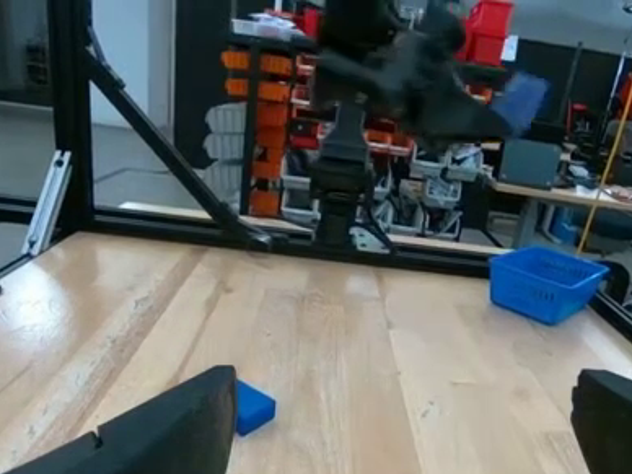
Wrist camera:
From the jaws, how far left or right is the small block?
Left 8 cm.
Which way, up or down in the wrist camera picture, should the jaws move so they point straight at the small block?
Down.
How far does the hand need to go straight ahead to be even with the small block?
Around 24 cm.
